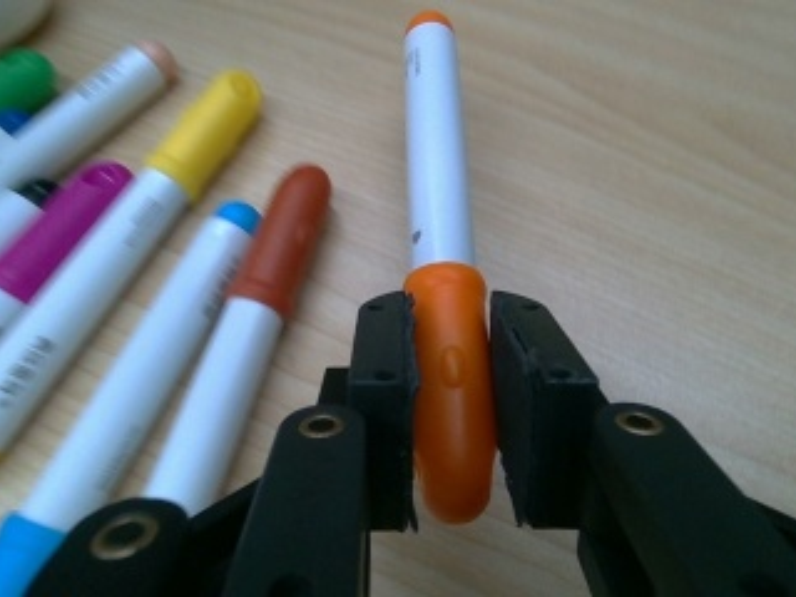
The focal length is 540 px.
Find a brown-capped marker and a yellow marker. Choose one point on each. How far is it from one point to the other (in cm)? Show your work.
Brown-capped marker: pixel (252, 312), depth: about 13.2 cm
Yellow marker: pixel (78, 274), depth: about 13.8 cm
Difference in the image plane: about 4.8 cm
Depth difference = 13.8 - 13.2 = 0.6 cm
Total distance = sqrt(difference in the image plane^2 + depth difference^2) = sqrt(4.8^2 + 0.6^2) = 4.8 cm
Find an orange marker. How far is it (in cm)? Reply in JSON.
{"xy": [441, 200], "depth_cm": 11.8}
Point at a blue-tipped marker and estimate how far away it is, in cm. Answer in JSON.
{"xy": [148, 409], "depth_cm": 12.6}
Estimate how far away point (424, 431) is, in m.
0.09
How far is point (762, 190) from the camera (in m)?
0.16
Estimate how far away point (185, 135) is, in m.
0.16
